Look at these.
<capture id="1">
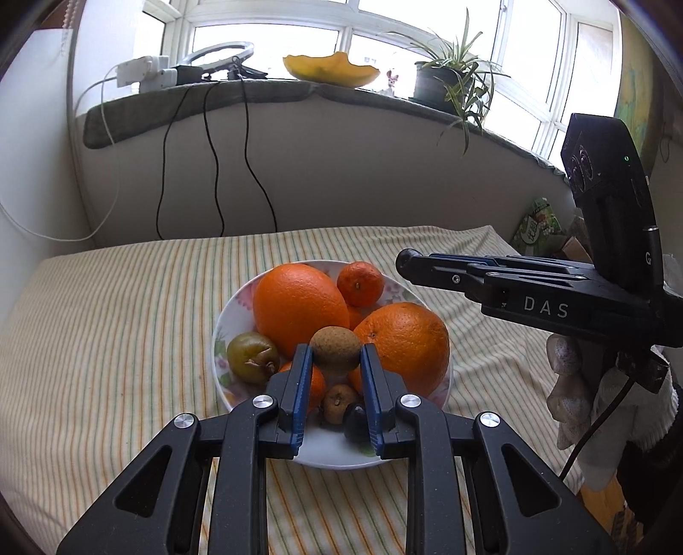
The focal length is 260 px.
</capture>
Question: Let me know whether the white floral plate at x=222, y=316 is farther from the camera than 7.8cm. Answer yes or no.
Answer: yes

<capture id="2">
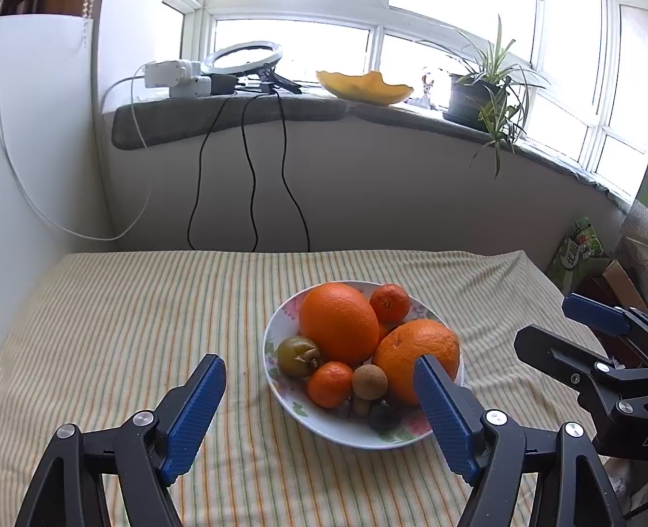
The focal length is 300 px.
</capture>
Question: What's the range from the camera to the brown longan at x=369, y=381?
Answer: From the look of it, the brown longan at x=369, y=381 is 19.4cm from the camera.

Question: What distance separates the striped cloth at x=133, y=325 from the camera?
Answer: The striped cloth at x=133, y=325 lies at roughly 26.3cm from the camera.

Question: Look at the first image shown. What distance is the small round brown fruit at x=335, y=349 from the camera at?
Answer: The picture puts the small round brown fruit at x=335, y=349 at a depth of 11.7cm.

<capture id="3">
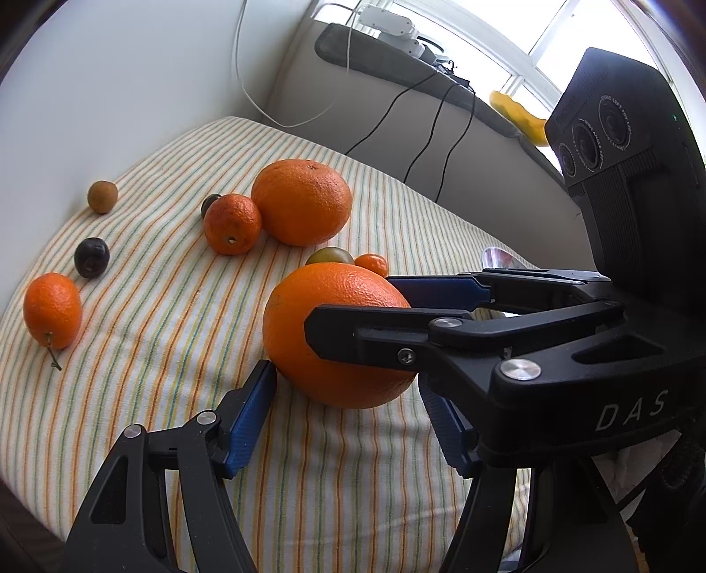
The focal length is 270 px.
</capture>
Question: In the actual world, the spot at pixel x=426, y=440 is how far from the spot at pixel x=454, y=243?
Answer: The segment joining the spot at pixel x=426, y=440 and the spot at pixel x=454, y=243 has a length of 25.6cm.

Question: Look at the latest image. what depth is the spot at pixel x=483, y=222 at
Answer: The distance from the camera to the spot at pixel x=483, y=222 is 56.7cm.

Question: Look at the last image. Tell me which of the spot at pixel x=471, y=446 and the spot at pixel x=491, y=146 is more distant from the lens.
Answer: Between the spot at pixel x=491, y=146 and the spot at pixel x=471, y=446, the one that lies farther from the camera is the spot at pixel x=491, y=146.

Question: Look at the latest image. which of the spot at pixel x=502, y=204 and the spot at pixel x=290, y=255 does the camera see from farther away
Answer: Ranking the spot at pixel x=502, y=204 and the spot at pixel x=290, y=255 by depth, the farther comes out as the spot at pixel x=502, y=204.

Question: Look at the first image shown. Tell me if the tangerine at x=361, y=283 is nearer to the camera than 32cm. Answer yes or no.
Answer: yes

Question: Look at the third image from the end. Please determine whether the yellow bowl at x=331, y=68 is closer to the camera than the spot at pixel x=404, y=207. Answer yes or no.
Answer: yes

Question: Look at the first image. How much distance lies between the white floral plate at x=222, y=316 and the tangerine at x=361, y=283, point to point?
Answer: A string stretched from the white floral plate at x=222, y=316 to the tangerine at x=361, y=283 would measure 11.1cm.

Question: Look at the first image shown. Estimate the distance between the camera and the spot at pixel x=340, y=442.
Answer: Relative to the camera, the spot at pixel x=340, y=442 sits at a depth of 14.0cm.

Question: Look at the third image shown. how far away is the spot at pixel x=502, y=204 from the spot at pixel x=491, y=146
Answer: A straight line from the spot at pixel x=491, y=146 to the spot at pixel x=502, y=204 would be 14.5cm long.

